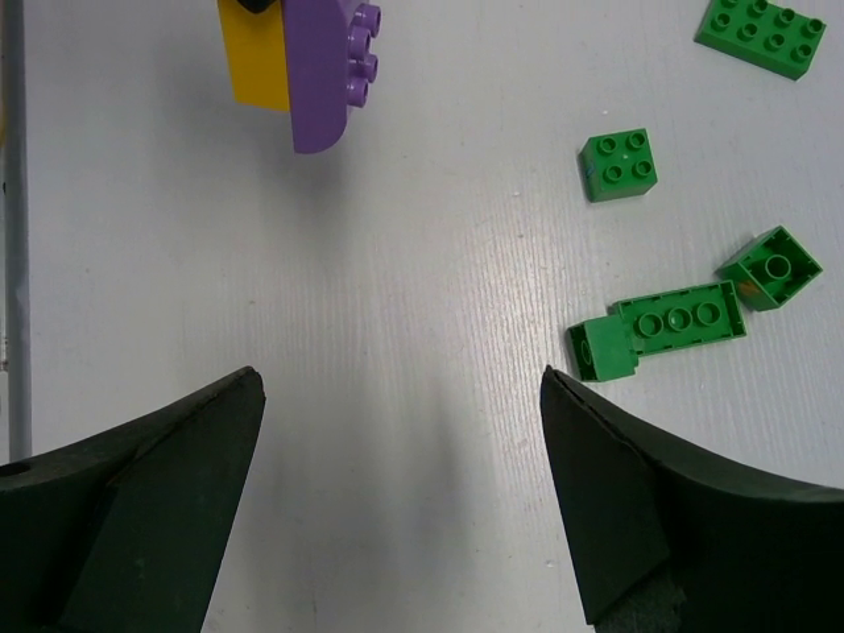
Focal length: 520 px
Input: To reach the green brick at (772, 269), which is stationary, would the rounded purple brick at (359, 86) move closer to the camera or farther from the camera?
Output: farther
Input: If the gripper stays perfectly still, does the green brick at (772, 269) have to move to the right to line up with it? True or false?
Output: false
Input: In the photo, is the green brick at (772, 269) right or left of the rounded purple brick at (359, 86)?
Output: right
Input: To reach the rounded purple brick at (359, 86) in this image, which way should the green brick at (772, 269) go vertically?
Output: up
